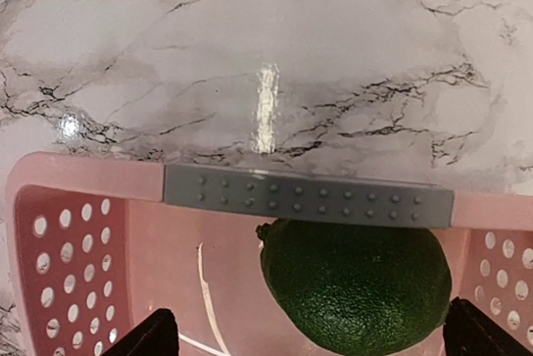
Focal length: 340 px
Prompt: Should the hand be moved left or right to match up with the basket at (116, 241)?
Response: Left.

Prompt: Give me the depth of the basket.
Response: 0.155 m.

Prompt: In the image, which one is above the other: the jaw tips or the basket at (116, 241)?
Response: The basket at (116, 241).

